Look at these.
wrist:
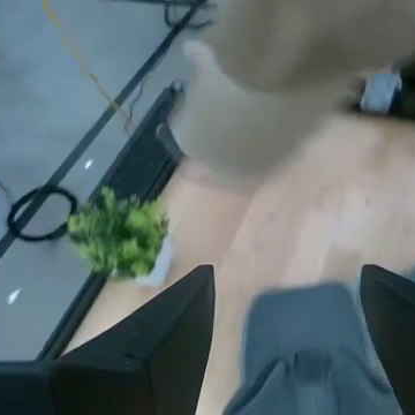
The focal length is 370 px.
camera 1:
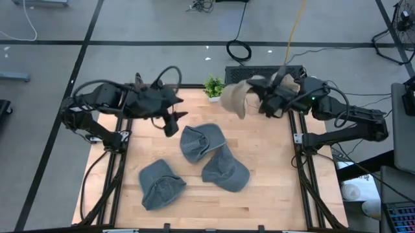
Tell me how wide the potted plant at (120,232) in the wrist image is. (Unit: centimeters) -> Approx. 11.5 centimetres.
